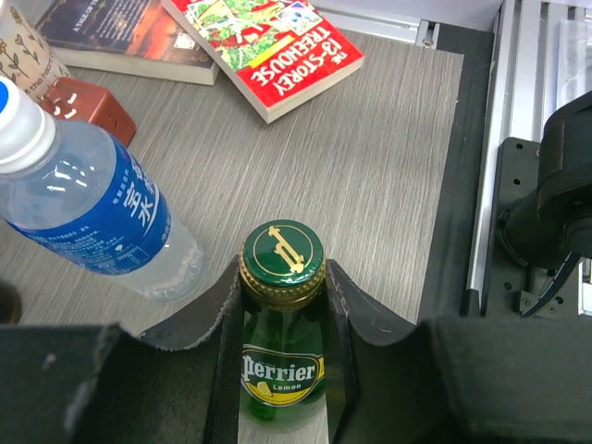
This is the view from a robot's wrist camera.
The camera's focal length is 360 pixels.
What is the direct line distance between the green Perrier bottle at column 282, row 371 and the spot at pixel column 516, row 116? 35.8 centimeters
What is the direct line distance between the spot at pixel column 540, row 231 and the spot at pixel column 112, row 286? 34.1 centimeters
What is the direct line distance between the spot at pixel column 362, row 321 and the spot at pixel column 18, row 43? 35.7 centimeters
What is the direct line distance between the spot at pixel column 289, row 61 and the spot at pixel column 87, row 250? 27.7 centimeters
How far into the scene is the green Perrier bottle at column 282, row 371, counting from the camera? 14.9 centimeters
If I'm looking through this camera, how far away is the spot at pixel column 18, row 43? 28.9 centimeters
